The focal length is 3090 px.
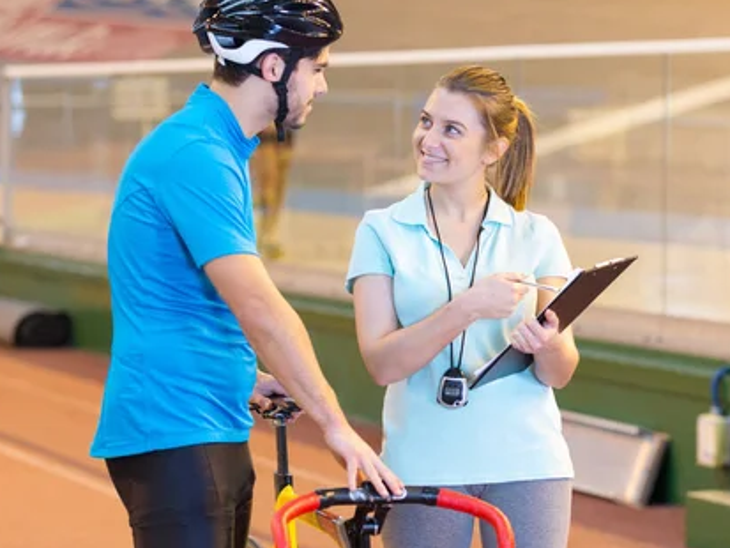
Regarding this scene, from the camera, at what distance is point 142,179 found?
5.29 m

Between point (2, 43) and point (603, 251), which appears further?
point (2, 43)

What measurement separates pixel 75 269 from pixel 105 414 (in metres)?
17.7

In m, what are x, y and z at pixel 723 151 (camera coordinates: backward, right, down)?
(-14.19, 1.65, -0.56)

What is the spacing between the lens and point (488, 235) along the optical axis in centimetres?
646

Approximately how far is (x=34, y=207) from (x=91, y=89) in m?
2.05

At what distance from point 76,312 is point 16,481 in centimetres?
878

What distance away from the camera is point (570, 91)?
15.7m

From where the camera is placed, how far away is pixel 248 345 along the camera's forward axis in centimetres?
548

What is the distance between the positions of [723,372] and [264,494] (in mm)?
2262

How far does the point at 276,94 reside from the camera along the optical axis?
17.9ft

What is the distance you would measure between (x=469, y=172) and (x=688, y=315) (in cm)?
765

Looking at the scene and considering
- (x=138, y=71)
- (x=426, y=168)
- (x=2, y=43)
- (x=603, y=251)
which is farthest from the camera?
(x=2, y=43)

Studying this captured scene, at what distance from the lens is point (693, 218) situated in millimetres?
14171

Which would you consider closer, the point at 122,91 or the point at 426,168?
the point at 426,168

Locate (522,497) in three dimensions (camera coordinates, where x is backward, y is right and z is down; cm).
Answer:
(-623, 32, 45)

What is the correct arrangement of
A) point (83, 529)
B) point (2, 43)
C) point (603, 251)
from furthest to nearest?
point (2, 43), point (603, 251), point (83, 529)

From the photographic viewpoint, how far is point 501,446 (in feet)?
20.4

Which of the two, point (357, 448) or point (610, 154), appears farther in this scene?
point (610, 154)

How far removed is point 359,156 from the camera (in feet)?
60.9

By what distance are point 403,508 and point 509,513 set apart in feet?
0.70

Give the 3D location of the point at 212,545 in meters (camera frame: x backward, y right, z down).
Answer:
(-5.41, -0.27, 0.47)

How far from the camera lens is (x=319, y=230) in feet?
63.3
